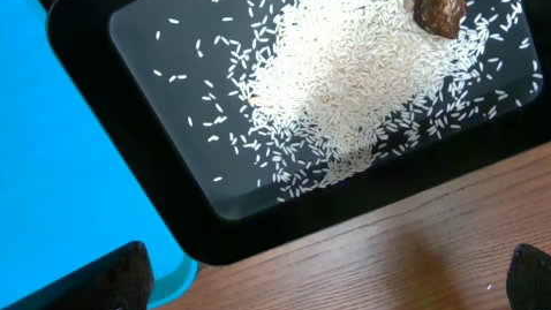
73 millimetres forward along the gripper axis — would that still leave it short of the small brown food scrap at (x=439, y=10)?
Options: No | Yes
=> Yes
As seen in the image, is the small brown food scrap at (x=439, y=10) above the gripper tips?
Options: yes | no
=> yes
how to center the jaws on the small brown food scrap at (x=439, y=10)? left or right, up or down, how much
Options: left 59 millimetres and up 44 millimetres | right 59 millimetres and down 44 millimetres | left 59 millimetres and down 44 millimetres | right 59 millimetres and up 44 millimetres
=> right 59 millimetres and up 44 millimetres
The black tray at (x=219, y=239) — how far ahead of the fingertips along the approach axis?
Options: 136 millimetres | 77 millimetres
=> 136 millimetres
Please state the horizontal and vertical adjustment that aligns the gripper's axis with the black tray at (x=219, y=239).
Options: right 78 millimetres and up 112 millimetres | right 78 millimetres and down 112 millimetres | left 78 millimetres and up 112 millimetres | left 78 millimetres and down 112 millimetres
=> left 78 millimetres and down 112 millimetres
